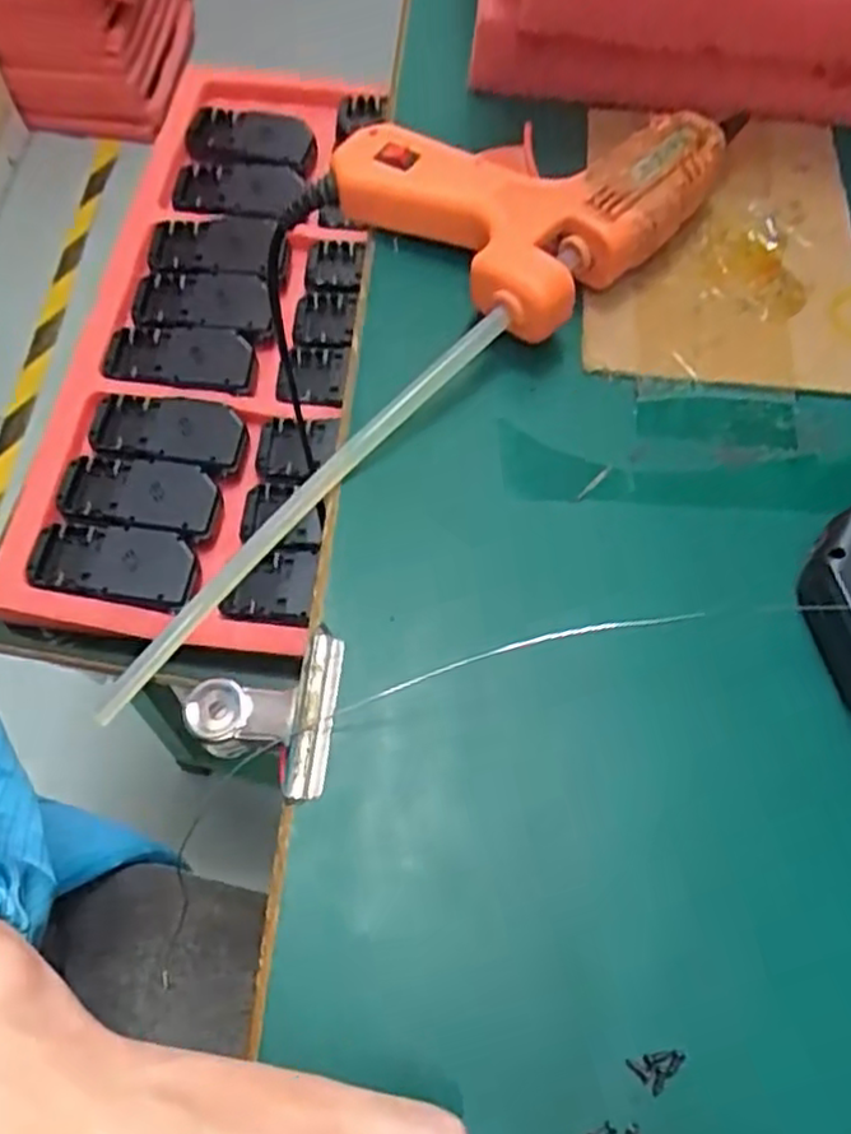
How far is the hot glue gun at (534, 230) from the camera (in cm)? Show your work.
Opposite edges: (329, 173), (722, 157)
Real size ≈ 14.6 cm
Apparent size = √((722 − 329)² + (173 − 157)²) = 393 px
Focal length ≈ 840 px
Distance = focal length × real size / apparent size = 840 × 14.6 / 393 = 31.2 cm
